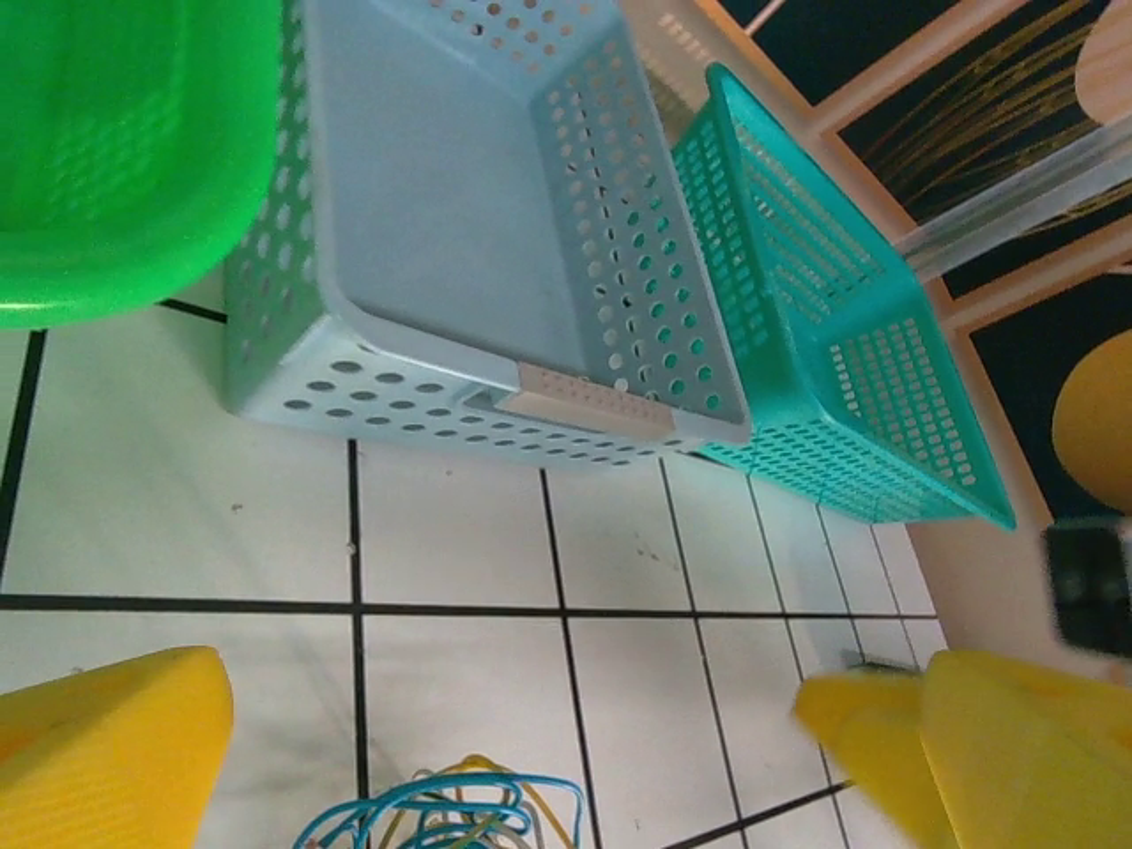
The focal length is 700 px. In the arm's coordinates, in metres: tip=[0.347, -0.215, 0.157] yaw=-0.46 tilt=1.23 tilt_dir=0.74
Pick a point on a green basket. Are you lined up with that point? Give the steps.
Green basket: at (138, 101)
Where the gripper would land, going straight down: (160, 790)
Gap right in the image ≈ -0.078 m
Gap up in the image ≈ 0.146 m
Image right, in the arm's axes = (cos(yaw), sin(yaw)) = (cos(-0.46), sin(-0.46)) = (0.896, -0.444)
Image up, in the arm's axes = (-sin(yaw), cos(yaw)) = (0.444, 0.896)
Move = gap right × image right + gap up × image up = -0.078 × (0.896, -0.444) + 0.146 × (0.444, 0.896) = (-0.005, 0.165) m
New position = tip + move = (0.347, -0.215) + (-0.005, 0.165) = (0.342, -0.050) m
Distance to move = √((-0.005)² + 0.165²) = 0.165 m
Lined up (within 0.02 m)? 0.165 ≥ 0.02, so no
